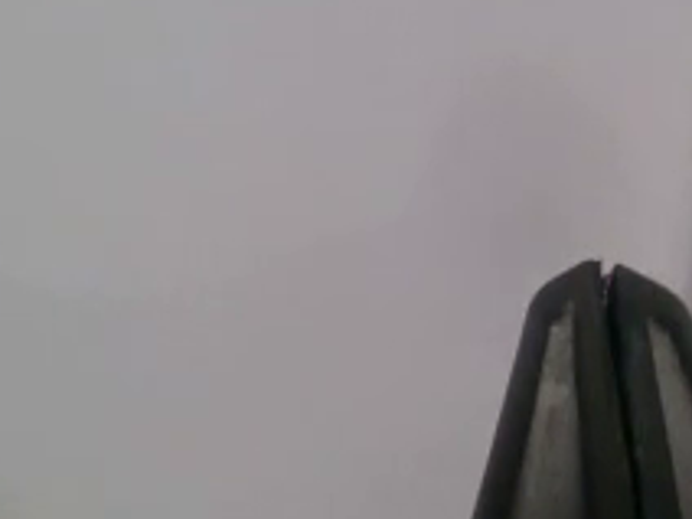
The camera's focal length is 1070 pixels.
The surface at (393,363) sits 76.0 centimeters from the camera.
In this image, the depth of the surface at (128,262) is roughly 72.6 centimeters.
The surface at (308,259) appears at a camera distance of 71.2 centimeters.
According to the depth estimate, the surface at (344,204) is 68.5 centimeters from the camera.
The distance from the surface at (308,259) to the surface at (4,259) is 19.3 centimeters.
